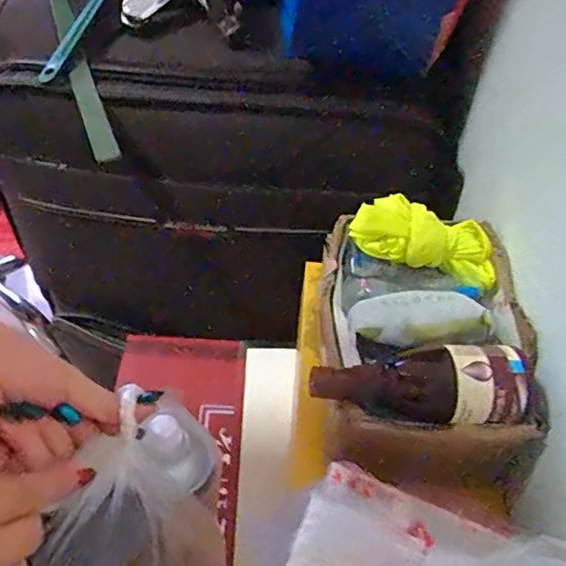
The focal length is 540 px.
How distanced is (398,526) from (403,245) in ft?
0.632

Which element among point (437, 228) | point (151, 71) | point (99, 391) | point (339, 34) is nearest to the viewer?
point (99, 391)

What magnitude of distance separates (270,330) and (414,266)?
21.3cm

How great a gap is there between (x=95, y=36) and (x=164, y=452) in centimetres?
44.1

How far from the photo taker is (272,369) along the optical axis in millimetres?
577

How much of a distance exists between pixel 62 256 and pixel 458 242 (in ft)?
1.403

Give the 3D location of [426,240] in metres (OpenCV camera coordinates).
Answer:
(0.106, -0.031, 0.398)

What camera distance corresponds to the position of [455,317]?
1.153 ft

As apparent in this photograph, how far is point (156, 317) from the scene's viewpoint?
1.994 ft

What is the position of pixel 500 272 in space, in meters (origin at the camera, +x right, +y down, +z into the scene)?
(0.162, -0.007, 0.399)

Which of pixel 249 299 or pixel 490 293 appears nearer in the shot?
pixel 490 293

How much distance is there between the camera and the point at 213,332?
596mm

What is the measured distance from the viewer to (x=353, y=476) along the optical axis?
0.309 meters

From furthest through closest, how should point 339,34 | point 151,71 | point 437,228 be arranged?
point 151,71
point 339,34
point 437,228

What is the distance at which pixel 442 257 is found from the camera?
1.326ft

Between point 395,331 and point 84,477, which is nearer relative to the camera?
point 84,477

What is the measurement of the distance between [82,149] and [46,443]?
344 millimetres

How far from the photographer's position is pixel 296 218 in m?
0.520

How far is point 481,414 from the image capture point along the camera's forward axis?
307 mm

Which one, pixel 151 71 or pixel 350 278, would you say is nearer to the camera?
pixel 350 278

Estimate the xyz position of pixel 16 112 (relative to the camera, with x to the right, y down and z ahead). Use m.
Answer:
(-0.268, -0.171, 0.541)

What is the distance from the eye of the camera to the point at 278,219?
0.528m

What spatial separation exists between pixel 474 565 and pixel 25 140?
1.784 ft
